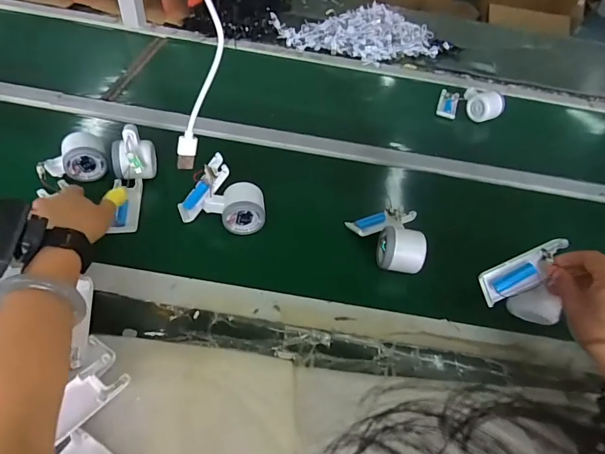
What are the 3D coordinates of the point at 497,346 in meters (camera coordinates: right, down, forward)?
(0.244, 0.149, 0.479)

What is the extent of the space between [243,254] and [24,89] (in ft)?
1.76

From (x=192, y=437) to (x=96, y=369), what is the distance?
11.9 cm

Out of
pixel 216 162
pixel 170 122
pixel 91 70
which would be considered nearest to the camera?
pixel 216 162

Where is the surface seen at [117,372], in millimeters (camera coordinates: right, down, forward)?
(-187, 147, 387)

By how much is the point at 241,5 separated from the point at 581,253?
975mm

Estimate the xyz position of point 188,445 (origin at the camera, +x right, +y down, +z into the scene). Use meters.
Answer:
(-0.104, 0.200, 0.352)

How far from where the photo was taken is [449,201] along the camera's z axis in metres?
0.79

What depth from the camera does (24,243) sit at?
1.147 ft

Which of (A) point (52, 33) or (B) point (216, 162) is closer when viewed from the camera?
(B) point (216, 162)

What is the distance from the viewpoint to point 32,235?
1.169 ft

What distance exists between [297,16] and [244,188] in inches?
27.61

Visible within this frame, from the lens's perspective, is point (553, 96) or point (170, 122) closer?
point (170, 122)

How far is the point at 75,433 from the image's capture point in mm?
352

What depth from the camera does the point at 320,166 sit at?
2.144ft

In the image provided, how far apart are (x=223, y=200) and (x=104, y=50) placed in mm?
1055

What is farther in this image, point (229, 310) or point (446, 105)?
point (446, 105)

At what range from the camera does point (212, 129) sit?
2.217 ft

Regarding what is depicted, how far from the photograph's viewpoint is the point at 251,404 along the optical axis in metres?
0.38

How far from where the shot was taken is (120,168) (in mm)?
560

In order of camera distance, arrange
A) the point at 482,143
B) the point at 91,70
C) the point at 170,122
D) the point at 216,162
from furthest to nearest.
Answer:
the point at 91,70 → the point at 482,143 → the point at 170,122 → the point at 216,162

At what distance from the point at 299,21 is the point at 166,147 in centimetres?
57.6

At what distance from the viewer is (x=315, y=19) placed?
1035 mm
